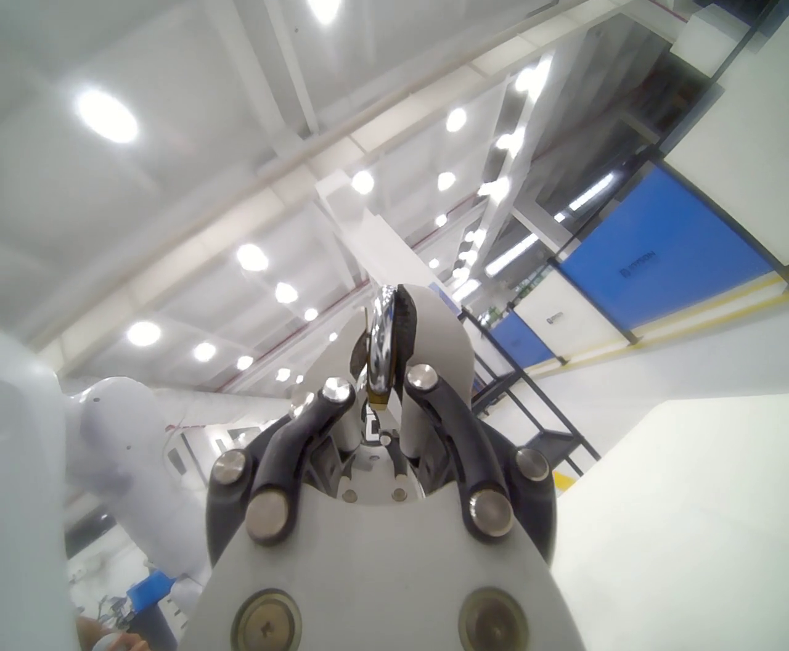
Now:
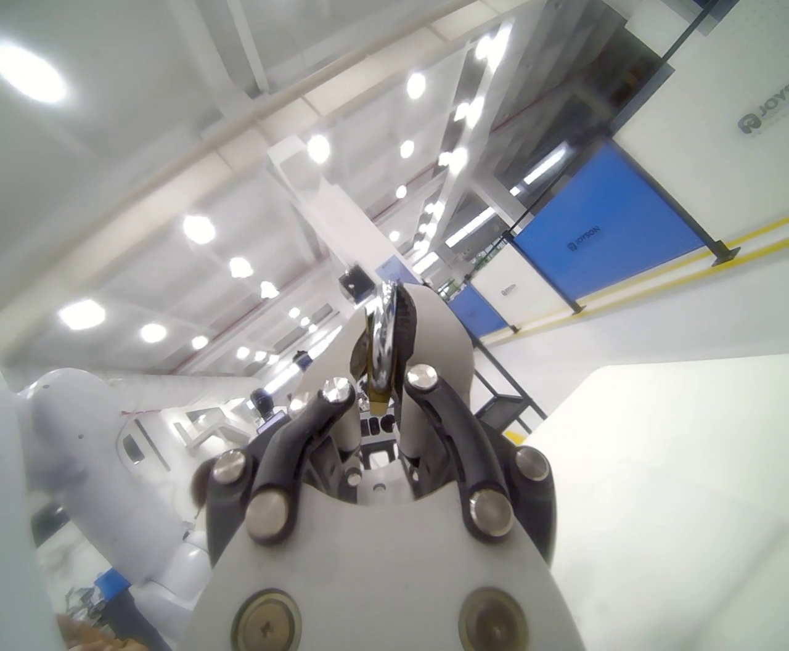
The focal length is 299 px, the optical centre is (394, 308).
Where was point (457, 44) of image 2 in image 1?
[497, 79]
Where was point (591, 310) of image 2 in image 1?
[649, 341]
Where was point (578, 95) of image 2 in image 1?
[624, 121]
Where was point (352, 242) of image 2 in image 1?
[392, 269]
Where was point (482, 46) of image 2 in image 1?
[523, 79]
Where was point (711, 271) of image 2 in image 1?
[781, 299]
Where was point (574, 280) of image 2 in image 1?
[629, 309]
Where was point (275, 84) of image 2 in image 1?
[324, 125]
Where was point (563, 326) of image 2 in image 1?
[617, 358]
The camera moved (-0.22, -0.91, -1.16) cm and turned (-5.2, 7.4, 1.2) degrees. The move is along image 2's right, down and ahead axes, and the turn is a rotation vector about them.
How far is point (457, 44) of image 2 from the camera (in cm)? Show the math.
Same point in image 1: (497, 79)
Lens distortion: too large to triangulate
Estimated depth ~ 286.6 cm
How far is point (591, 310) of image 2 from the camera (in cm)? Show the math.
Same point in image 1: (649, 341)
Lens distortion: too large to triangulate
Estimated depth ~ 273.6 cm
